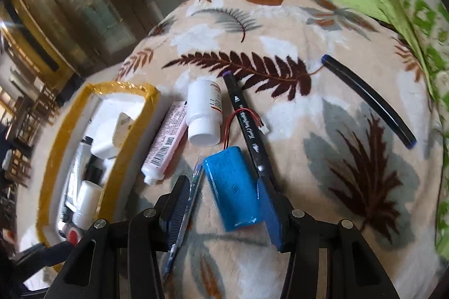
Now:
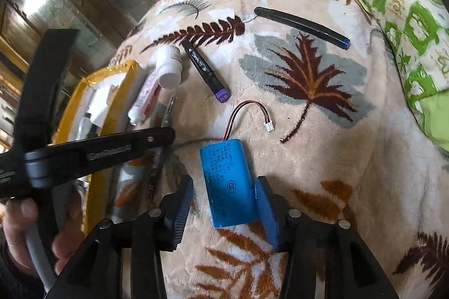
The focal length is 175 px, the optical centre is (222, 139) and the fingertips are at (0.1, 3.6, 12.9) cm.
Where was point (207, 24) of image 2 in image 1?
[259, 58]
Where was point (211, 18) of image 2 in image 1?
[264, 48]
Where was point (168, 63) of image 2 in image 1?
[206, 115]
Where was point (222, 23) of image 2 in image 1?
[280, 64]
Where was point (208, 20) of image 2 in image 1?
[260, 50]
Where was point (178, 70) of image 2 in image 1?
[217, 127]
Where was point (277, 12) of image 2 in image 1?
[348, 71]
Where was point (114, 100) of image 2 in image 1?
[125, 146]
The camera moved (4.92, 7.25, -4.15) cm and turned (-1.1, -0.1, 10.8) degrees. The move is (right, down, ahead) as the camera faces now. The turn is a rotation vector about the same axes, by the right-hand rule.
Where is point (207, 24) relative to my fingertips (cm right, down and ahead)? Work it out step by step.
In image 1: (259, 58)
Lens distortion: too large to triangulate
Depth by eye ≈ 23.3 cm
Right of the camera ≈ -2.4 cm
Down from the camera ≈ -18.2 cm
Offset = (right, down, depth) − fingertips = (-2.4, -18.2, 23.3) − (0.1, 3.6, 12.9) = (-2.5, -21.8, 10.4) cm
Would closing now pinch that exact spot? no
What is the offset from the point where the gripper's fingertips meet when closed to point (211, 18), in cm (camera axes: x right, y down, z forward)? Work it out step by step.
In image 1: (264, 48)
Lens distortion: too large to triangulate
Depth by eye ≈ 23.6 cm
Right of the camera ≈ -1.9 cm
Down from the camera ≈ -20.0 cm
Offset = (right, down, depth) − fingertips = (-1.9, -20.0, 23.6) − (0.1, 3.6, 12.9) = (-2.0, -23.6, 10.7) cm
Would closing now pinch that exact spot? no
